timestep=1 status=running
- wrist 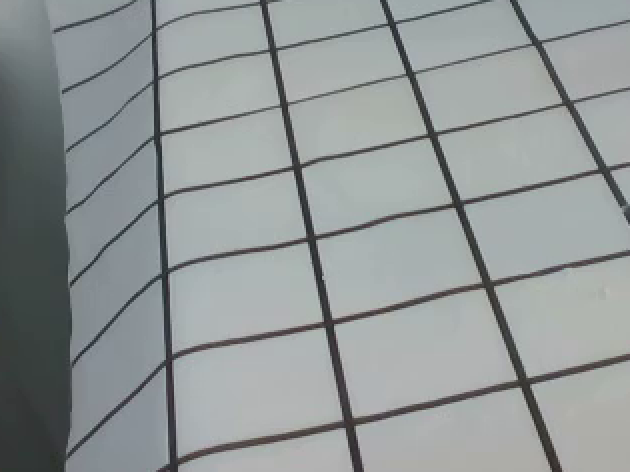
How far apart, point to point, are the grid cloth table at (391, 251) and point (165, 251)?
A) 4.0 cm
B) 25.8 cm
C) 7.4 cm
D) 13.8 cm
C
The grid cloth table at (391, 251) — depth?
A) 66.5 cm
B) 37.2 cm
B
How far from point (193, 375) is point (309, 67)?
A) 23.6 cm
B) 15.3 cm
B
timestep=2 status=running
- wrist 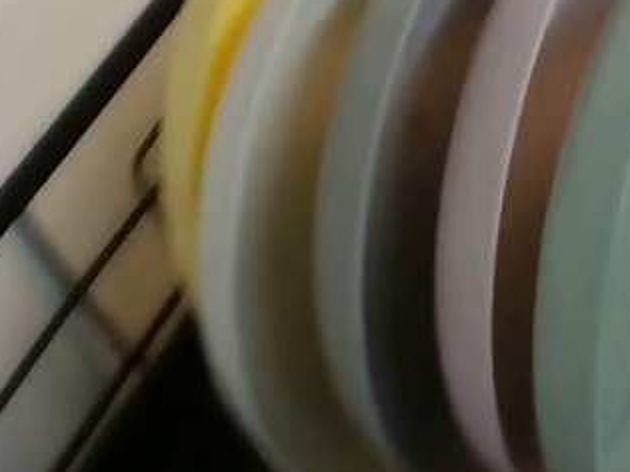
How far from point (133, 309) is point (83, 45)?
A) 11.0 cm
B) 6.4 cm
A
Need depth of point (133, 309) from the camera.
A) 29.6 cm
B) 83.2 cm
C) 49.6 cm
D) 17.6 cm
C
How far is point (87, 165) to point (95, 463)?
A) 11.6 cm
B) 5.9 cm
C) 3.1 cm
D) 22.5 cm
A
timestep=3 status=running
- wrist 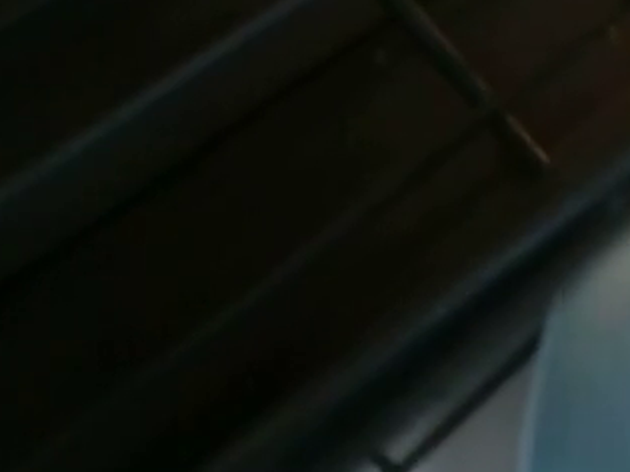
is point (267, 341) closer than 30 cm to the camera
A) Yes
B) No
A
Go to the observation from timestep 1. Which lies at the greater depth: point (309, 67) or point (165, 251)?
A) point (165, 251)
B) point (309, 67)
B
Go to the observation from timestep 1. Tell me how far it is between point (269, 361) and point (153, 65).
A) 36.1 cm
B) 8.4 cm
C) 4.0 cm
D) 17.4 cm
D
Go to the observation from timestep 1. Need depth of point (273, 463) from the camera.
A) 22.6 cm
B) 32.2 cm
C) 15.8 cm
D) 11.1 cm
B
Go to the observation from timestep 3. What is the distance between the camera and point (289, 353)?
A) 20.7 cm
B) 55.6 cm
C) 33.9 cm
A
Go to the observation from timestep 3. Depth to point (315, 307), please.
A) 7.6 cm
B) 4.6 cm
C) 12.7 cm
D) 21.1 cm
D
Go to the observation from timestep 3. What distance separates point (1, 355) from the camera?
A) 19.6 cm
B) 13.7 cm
A
